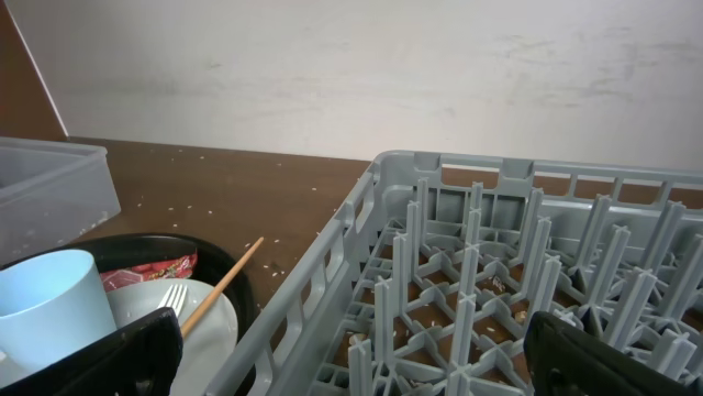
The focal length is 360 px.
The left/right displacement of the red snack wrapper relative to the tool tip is 20cm to the left.
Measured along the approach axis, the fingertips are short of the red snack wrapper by 26cm.
